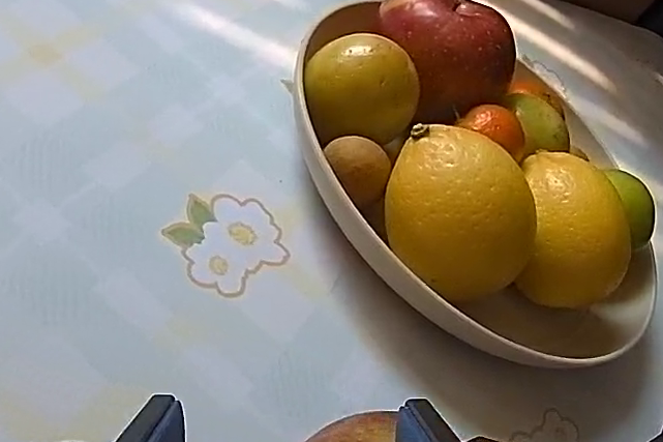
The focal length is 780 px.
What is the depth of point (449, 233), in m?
0.260
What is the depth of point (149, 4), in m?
0.321
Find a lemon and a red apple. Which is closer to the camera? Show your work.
Lemon: pixel (459, 210), depth ≈ 25.8 cm
Red apple: pixel (459, 42), depth ≈ 30.9 cm
Compare the depths: 25.8 < 30.9
Closer: lemon
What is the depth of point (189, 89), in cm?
30.1
